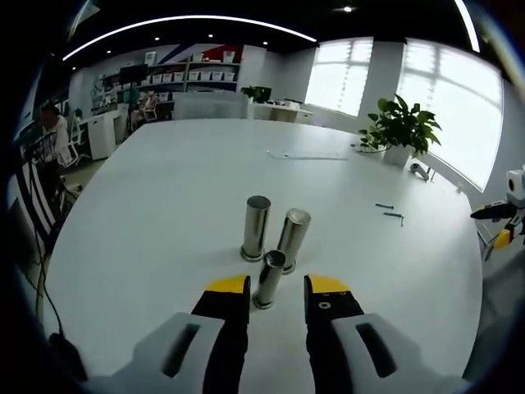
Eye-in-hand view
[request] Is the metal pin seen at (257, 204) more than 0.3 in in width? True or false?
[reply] True
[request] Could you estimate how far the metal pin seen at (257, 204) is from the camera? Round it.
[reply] 5 in
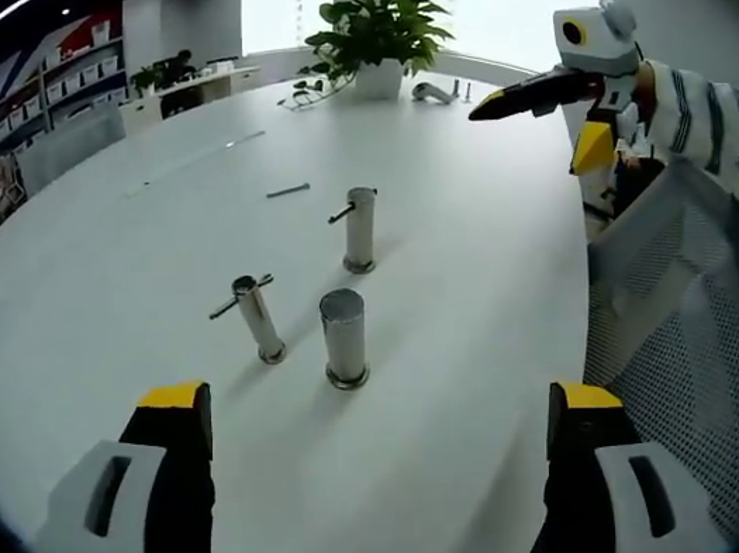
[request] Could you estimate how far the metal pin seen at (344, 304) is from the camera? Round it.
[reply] 5 in
